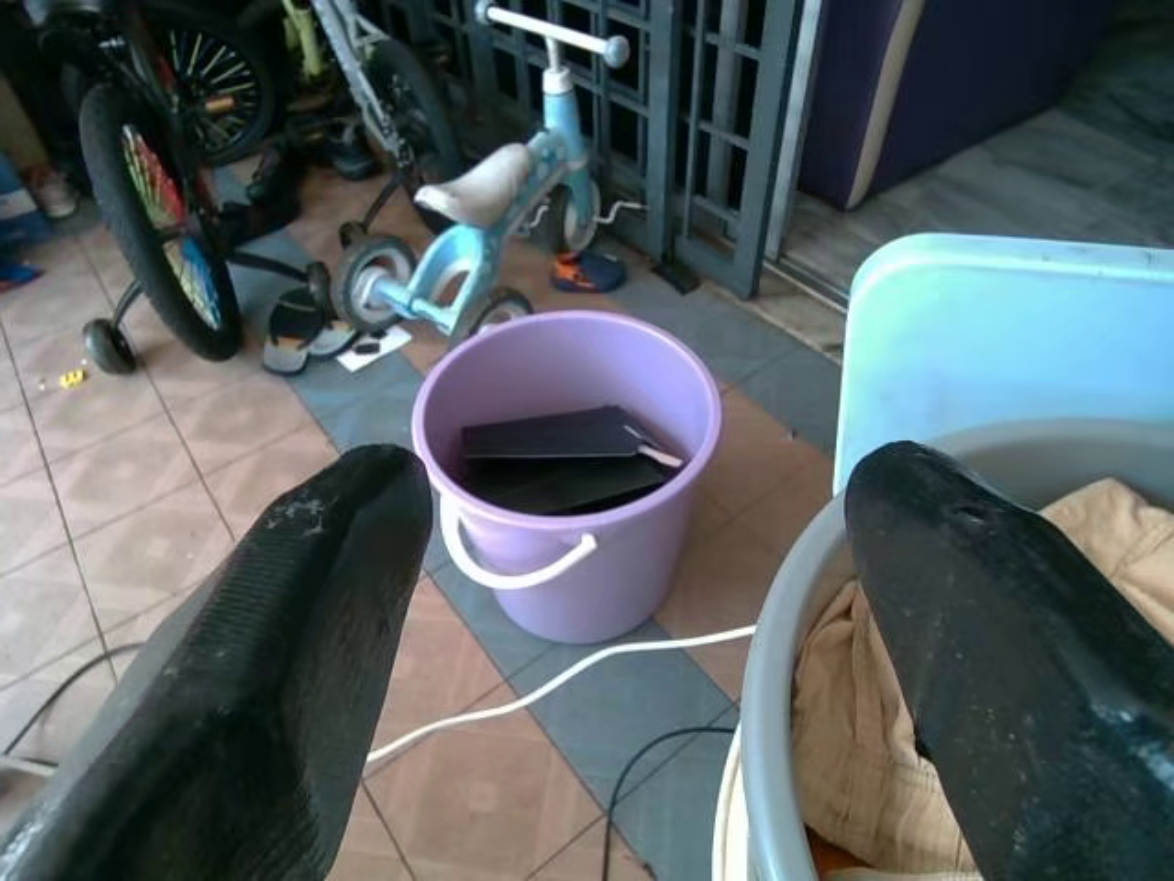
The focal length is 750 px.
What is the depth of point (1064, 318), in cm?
34.4
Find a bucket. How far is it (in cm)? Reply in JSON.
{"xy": [576, 579], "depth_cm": 75.2}
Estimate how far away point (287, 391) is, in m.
1.21
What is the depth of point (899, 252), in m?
0.36
